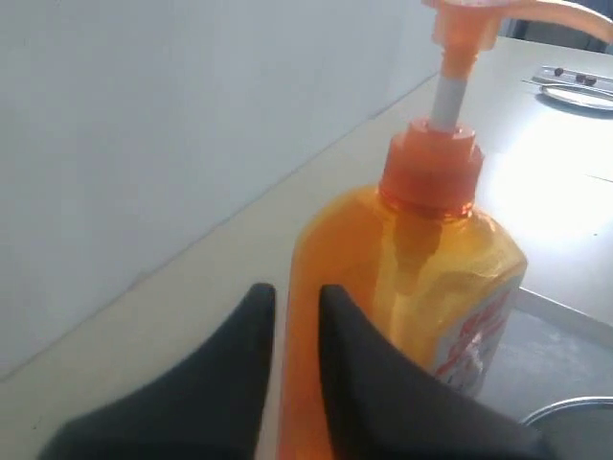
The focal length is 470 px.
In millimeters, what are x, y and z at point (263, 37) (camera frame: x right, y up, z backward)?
(-43, 181, -501)

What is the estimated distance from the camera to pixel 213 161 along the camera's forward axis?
0.497 m

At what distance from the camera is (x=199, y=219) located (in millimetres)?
510

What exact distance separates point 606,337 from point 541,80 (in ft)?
3.249

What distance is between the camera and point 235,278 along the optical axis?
1.542 ft

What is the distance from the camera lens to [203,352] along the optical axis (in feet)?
0.269

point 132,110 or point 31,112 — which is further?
point 132,110

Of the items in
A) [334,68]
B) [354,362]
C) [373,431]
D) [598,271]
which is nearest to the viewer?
[373,431]

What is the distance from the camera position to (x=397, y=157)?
173 mm

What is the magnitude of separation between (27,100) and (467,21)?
27.4 cm

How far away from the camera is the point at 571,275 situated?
1.681 feet

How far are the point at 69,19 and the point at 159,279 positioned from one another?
24.8cm

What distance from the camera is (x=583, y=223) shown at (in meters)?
0.611

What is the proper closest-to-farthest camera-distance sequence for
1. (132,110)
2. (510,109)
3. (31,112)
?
1. (31,112)
2. (132,110)
3. (510,109)

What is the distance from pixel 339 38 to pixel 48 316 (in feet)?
1.643

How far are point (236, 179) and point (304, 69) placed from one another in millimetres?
173

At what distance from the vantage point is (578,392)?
1.236ft

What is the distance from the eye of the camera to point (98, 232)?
393 millimetres

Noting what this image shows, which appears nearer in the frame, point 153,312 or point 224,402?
point 224,402

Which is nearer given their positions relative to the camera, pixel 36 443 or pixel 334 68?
pixel 36 443

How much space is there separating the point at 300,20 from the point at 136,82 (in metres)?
0.256

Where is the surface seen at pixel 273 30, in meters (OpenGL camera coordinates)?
(-0.033, 0.193, -0.513)

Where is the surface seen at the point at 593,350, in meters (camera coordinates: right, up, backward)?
(0.254, -0.124, -0.418)
